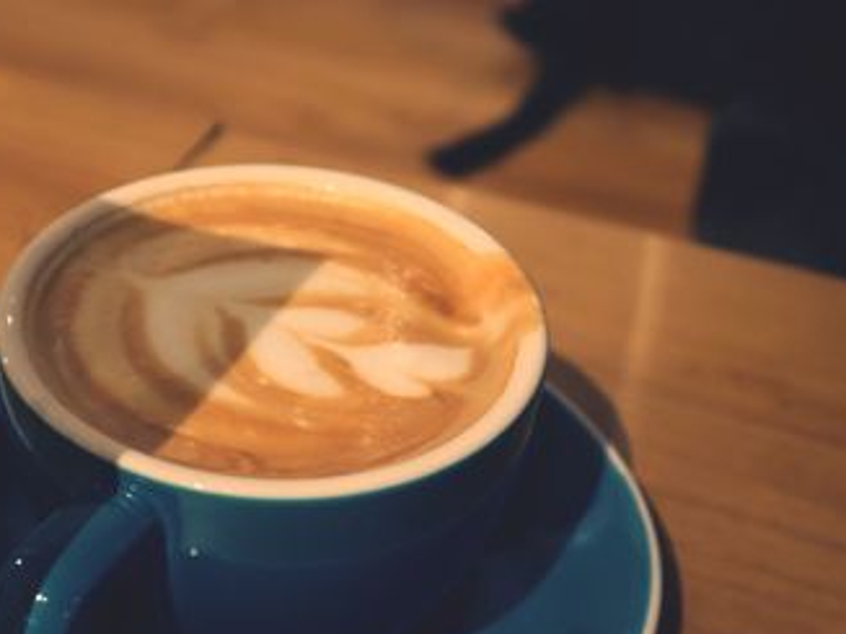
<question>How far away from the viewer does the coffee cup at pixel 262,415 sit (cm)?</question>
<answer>About 39.8 cm.</answer>
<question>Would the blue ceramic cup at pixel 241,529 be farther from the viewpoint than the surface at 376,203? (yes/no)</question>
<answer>No</answer>
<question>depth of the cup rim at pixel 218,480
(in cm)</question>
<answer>Estimated at 36.6 cm.</answer>
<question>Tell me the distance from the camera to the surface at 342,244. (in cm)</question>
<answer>About 44.8 cm from the camera.</answer>
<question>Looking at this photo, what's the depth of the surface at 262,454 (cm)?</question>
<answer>About 38.9 cm.</answer>
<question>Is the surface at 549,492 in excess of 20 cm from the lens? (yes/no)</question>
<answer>Yes</answer>
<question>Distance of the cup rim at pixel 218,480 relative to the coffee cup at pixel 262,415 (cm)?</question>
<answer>Roughly 3.5 cm.</answer>
